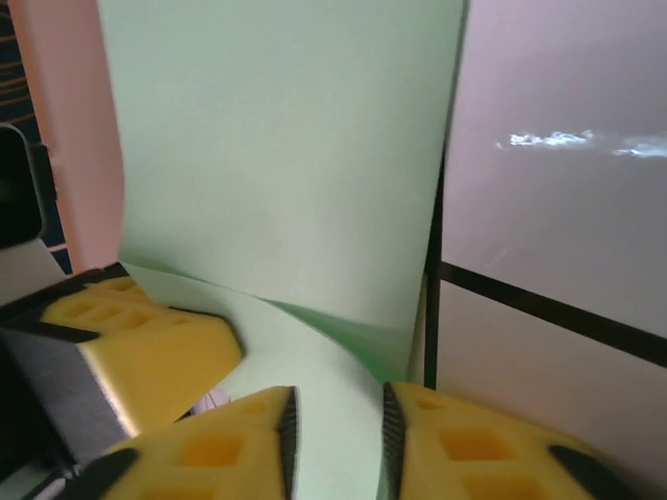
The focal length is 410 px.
**Guess how far the paper located at (x=281, y=156) is from the lens. I need it in m.**
~0.101 m

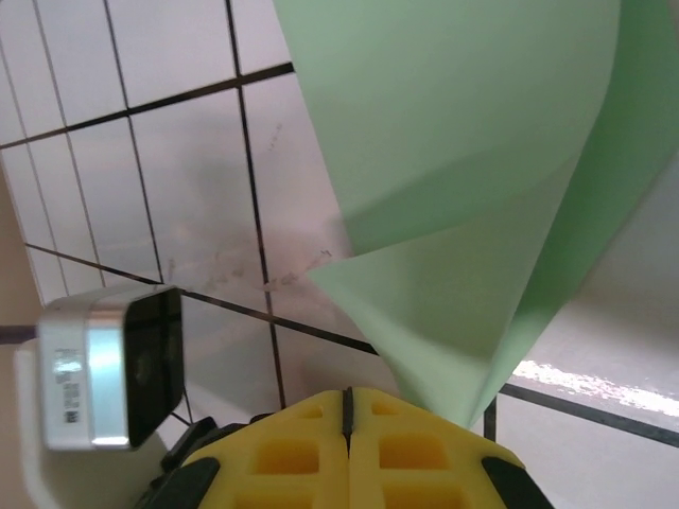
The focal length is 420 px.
**Guess how far the curled sheet located at (x=477, y=212) is from the lens. I need it in m.**
~0.112 m

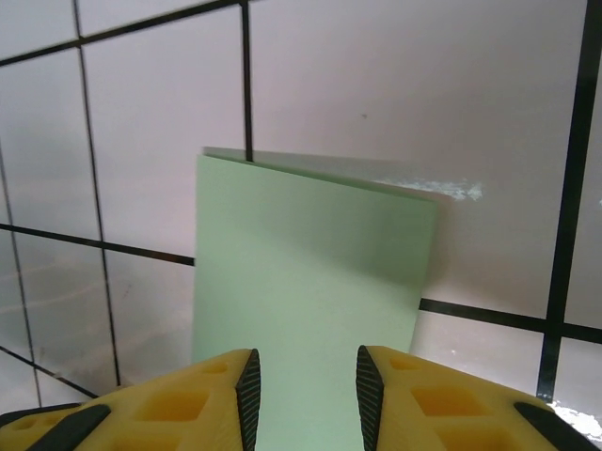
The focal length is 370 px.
**Guess how far the surface at (x=362, y=48) is from the lens. I need it in m.**
~0.111 m

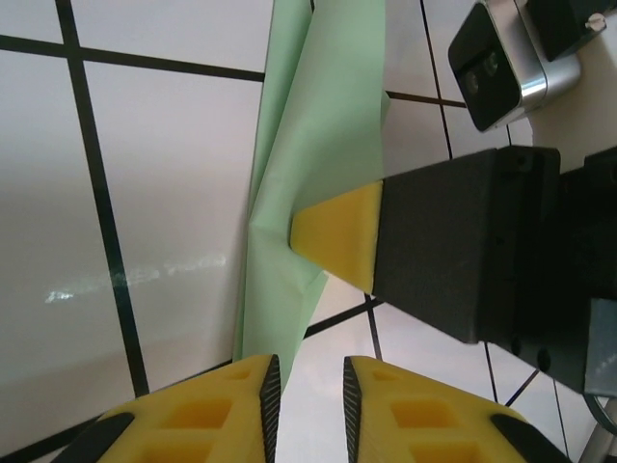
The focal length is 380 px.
**Guess how far the surface at (x=302, y=401) is from the lens. I need it in m.**
~0.142 m

